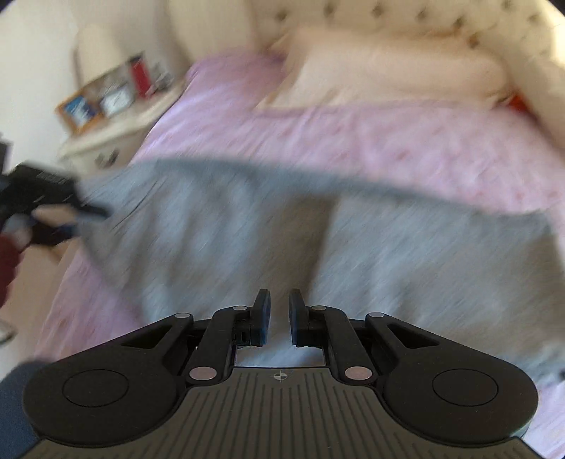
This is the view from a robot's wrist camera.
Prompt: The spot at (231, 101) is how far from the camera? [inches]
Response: Roughly 20.7 in.

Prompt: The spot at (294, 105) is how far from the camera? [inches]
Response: Roughly 17.6 in.

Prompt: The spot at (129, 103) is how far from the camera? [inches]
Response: Roughly 31.2 in.

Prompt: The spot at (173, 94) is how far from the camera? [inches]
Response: Roughly 29.1 in.

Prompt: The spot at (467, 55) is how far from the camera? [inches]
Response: Roughly 16.0 in.

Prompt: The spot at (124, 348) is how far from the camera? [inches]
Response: Roughly 2.4 in.

